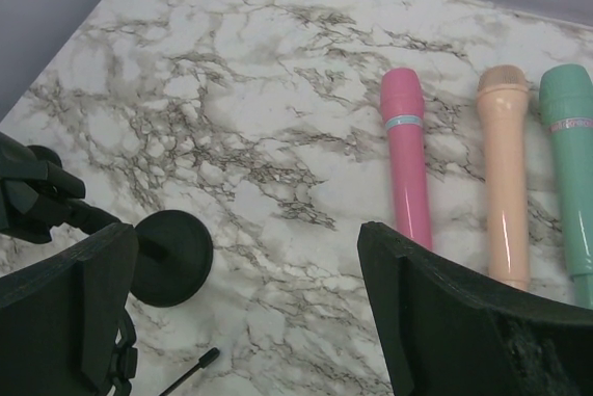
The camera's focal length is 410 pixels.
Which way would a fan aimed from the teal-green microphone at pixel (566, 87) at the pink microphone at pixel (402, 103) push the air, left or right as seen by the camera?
left
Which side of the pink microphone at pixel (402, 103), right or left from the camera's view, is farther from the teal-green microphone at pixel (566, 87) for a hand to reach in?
left
